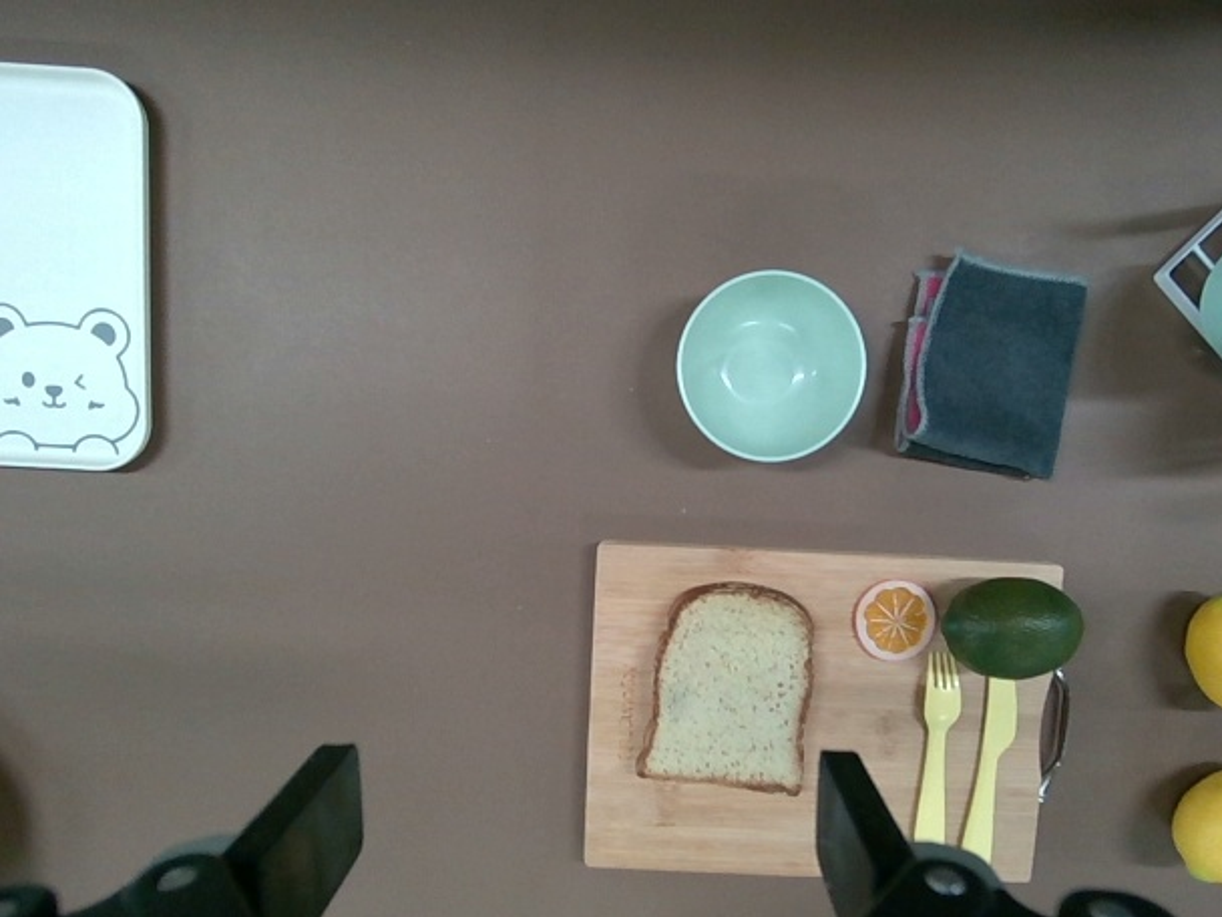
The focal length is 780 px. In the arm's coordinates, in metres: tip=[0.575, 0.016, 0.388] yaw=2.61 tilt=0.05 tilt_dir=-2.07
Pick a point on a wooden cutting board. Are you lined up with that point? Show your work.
Wooden cutting board: pixel (668, 825)
Where the gripper would land: (628, 536)
Offset right in the picture ≈ 0.026 m
Offset up in the picture ≈ -0.210 m
Picture right, in the arm's axes = (cos(yaw), sin(yaw)) = (cos(2.61), sin(2.61)) = (-0.862, 0.507)
Picture up, in the arm's axes = (-sin(yaw), cos(yaw)) = (-0.507, -0.862)
Move = offset right × picture right + offset up × picture up = 0.026 × (-0.862, 0.507) + (-0.210) × (-0.507, -0.862) = (0.084, 0.194) m
Target = tip + move = (0.575, 0.016) + (0.084, 0.194) = (0.659, 0.210) m
Distance to move = √(0.084² + 0.194²) = 0.211 m
Lined up (within 0.02 m)? 0.211 ≥ 0.02, so no
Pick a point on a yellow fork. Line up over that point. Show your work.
Yellow fork: pixel (945, 682)
Where the gripper would land: (628, 536)
Offset right in the picture ≈ 0.219 m
Offset up in the picture ≈ -0.103 m
Picture right, in the arm's axes = (cos(yaw), sin(yaw)) = (cos(2.61), sin(2.61)) = (-0.862, 0.507)
Picture up, in the arm's axes = (-sin(yaw), cos(yaw)) = (-0.507, -0.862)
Move = offset right × picture right + offset up × picture up = 0.219 × (-0.862, 0.507) + (-0.103) × (-0.507, -0.862) = (-0.137, 0.200) m
Target = tip + move = (0.575, 0.016) + (-0.137, 0.200) = (0.438, 0.216) m
Distance to move = √((-0.137)² + 0.200²) = 0.242 m
Lined up to begin with (within 0.02 m)? 0.242 ≥ 0.02, so no
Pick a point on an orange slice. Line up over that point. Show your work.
Orange slice: pixel (895, 618)
Where the gripper would land: (628, 536)
Offset right in the picture ≈ 0.185 m
Offset up in the picture ≈ -0.057 m
Picture right, in the arm's axes = (cos(yaw), sin(yaw)) = (cos(2.61), sin(2.61)) = (-0.862, 0.507)
Picture up, in the arm's axes = (-sin(yaw), cos(yaw)) = (-0.507, -0.862)
Move = offset right × picture right + offset up × picture up = 0.185 × (-0.862, 0.507) + (-0.057) × (-0.507, -0.862) = (-0.131, 0.143) m
Target = tip + move = (0.575, 0.016) + (-0.131, 0.143) = (0.444, 0.159) m
Distance to move = √((-0.131)² + 0.143²) = 0.194 m
Lined up to begin with (within 0.02 m)? 0.194 ≥ 0.02, so no
